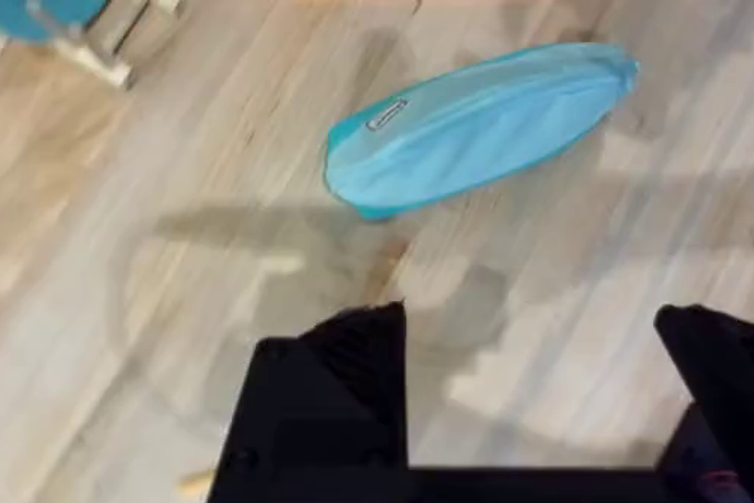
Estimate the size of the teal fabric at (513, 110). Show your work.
True span ~ 23.1 cm
Endpoints: (327, 180), (636, 64)
Span in pixels = sqrt((636 - 327)**2 + (180 - 64)**2) = 330 px
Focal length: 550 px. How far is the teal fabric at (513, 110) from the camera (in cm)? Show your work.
Distance from the camera = focal length * true span / span in pixels = 550 * 23.1 / 330 = 38.5 cm
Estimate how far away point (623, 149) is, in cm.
46.8
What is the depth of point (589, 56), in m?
0.377
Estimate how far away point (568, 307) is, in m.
0.462
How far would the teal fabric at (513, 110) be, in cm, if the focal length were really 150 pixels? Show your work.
Distance from the camera = focal length * true span / span in pixels = 150 * 23.1 / 330 = 10.5 cm
